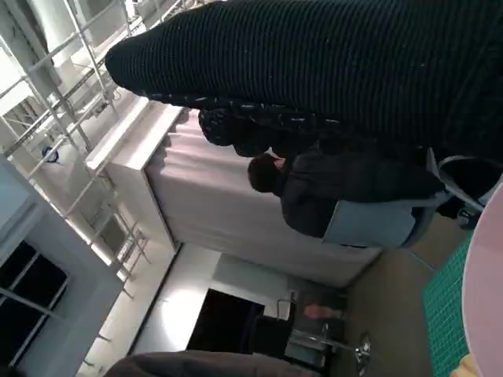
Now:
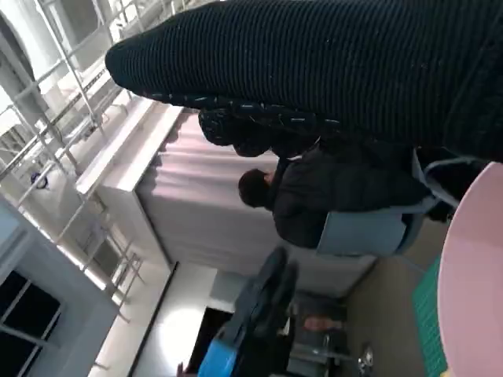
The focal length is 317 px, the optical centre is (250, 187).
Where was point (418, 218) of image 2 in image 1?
[429, 213]
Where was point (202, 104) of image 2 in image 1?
on the gripper
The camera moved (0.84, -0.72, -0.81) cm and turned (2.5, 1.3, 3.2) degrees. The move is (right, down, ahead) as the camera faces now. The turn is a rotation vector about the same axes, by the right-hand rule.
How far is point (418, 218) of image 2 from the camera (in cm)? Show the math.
In image 1: (429, 213)
Lens distortion: small
Without the rotation = (429, 213) rotated by (-2.5, -1.3, -3.2) degrees = (422, 217)
Disparity in x = 422 - 418 = 4 px, too small to triangulate
Depth by eye ≈ 114.9 cm
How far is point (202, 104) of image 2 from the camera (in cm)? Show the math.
In image 1: it moves with the camera, so can't triangulate
Depth by eye ≈ 7.2 cm
